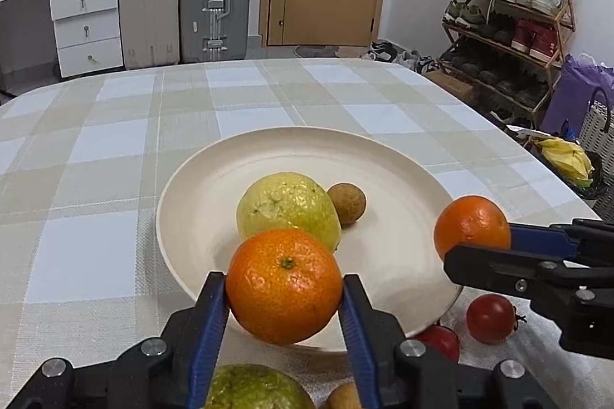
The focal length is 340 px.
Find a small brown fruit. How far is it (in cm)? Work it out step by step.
Pixel: (346, 203)
Edge pixels: (341, 182), (357, 219)
Apparent span = √((357 - 341)² + (219 - 182)²) = 40 px
Real span ≈ 3.1 cm
Depth = focal length × real span / apparent span = 340 × 3.1 / 40 = 26.4 cm
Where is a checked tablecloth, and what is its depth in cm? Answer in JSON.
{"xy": [69, 156], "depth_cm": 32.6}
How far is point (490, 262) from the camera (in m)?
0.106
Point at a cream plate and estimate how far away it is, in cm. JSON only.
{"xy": [186, 201], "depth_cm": 25.8}
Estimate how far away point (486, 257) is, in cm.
10.8
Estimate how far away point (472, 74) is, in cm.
168.4
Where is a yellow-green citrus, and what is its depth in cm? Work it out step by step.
Pixel: (287, 203)
Edge pixels: (238, 202), (337, 215)
Apparent span = √((337 - 238)² + (215 - 202)²) = 100 px
Real span ≈ 6.0 cm
Depth = focal length × real span / apparent span = 340 × 6.0 / 100 = 20.4 cm
